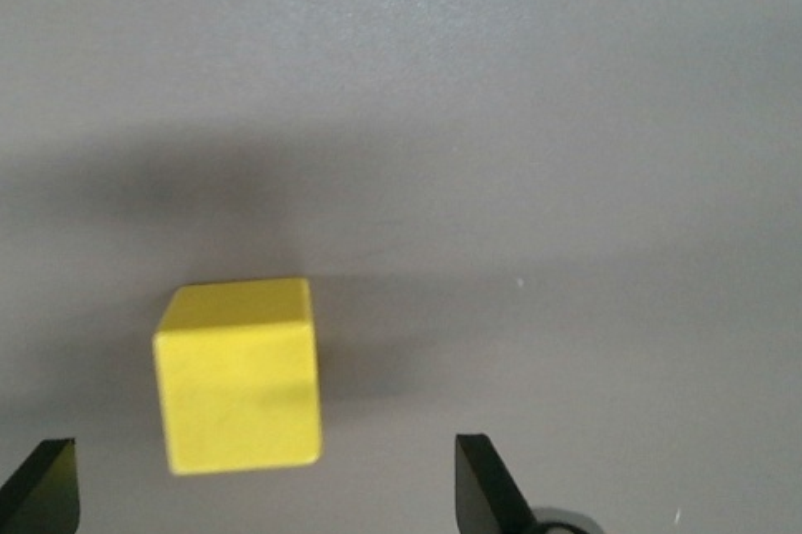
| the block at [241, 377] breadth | 50 millimetres |
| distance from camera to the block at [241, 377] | 201 millimetres |
